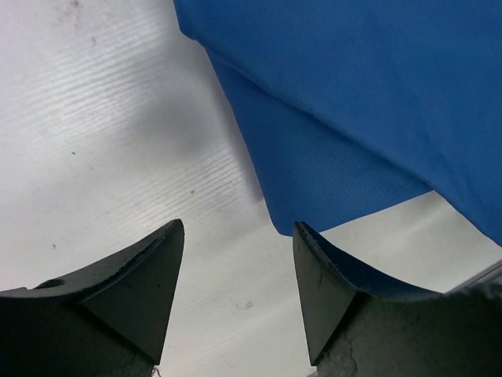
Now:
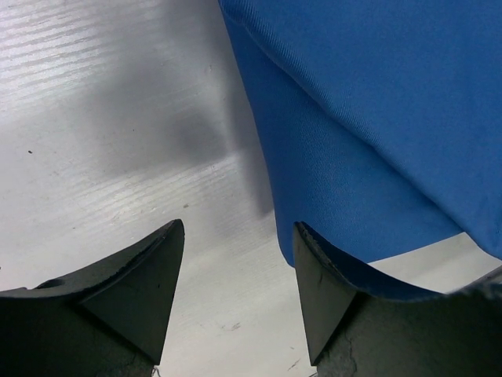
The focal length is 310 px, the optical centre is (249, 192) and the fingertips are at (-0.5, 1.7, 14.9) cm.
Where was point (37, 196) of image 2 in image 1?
[79, 187]
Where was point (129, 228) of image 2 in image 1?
[149, 211]
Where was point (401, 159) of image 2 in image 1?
[342, 123]
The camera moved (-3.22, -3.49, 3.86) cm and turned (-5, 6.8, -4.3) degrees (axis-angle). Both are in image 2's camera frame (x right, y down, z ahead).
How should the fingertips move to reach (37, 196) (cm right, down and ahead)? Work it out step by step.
In image 1: (79, 187)
Lens distortion: small
Corrected for the turn = (79, 187) rotated by (5, -6.8, 4.3) degrees = (28, 143)
Shift in y = 143 − 196 = -53 px
Pixels from centre = 143 − 192 = -49 px
Depth = (focal length × move down − pixels from centre × move ahead) / shift = (310 × (-3.49) − (-49) × 3.86) / (-53) = (-1081.9 − (-189.14)) / (-53) = -892.76 / (-53) = 16.8 cm
Right of the camera ≈ -11.7 cm
Down from the camera ≈ 0.3 cm
Offset = (right, down, depth) − fingertips = (-11.7, 0.3, 16.8) − (-0.5, 1.7, 14.9) = (-11.2, -1.4, 1.9) cm
Between the fingers? no
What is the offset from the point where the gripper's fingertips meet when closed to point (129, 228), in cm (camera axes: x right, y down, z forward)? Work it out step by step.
In image 1: (149, 211)
Lens distortion: small
Corrected for the turn = (149, 211) rotated by (5, -6.8, 4.3) degrees = (106, 175)
Shift in y = 175 − 228 = -53 px
Pixels from centre = 175 − 192 = -17 px
Depth = (focal length × move down − pixels from centre × move ahead) / shift = (310 × (-3.49) − (-17) × 3.86) / (-53) = (-1081.9 − (-65.62)) / (-53) = -1016.28 / (-53) = 19.2 cm
Right of the camera = (x − centre x) × depth / focal length = (129 − 249) × 19.2 / 310 = -7.4 cm
Down from the camera = (y − centre y) × depth / focal length = (228 − 192) × 19.2 / 310 = 2.2 cm
Offset = (right, down, depth) − fingertips = (-7.4, 2.2, 19.2) − (-0.5, 1.7, 14.9) = (-6.9, 0.5, 4.3) cm
Between the fingers? no
